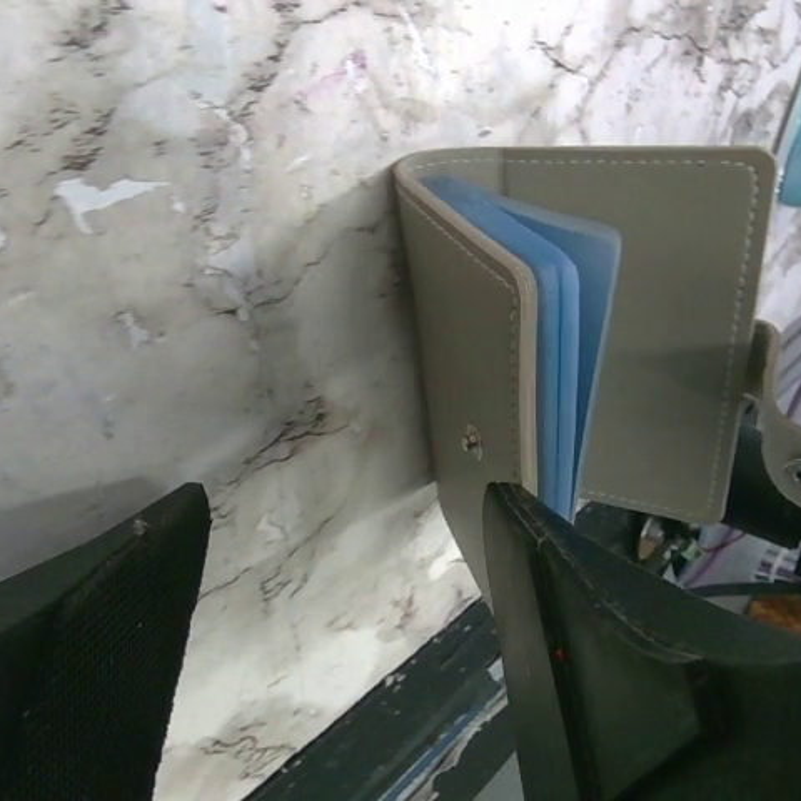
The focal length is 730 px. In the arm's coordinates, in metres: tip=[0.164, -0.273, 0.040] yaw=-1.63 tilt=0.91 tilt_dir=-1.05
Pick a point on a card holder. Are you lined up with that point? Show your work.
Card holder: pixel (681, 199)
Spot straight below the gripper: (245, 448)
Offset right in the image ≈ 0.080 m
Offset up in the image ≈ 0.055 m
Image right, in the arm's axes = (cos(yaw), sin(yaw)) = (cos(-1.63), sin(-1.63)) = (-0.059, -0.998)
Image up, in the arm's axes = (-sin(yaw), cos(yaw)) = (0.998, -0.059)
Move = offset right × image right + offset up × image up = 0.080 × (-0.059, -0.998) + 0.055 × (0.998, -0.059) = (0.050, -0.083) m
Goal = tip + move = (0.164, -0.273) + (0.050, -0.083) = (0.214, -0.356) m
Length of the move = √(0.050² + (-0.083)²) = 0.097 m
Lined up (within 0.02 m)? 0.097 ≥ 0.02, so no
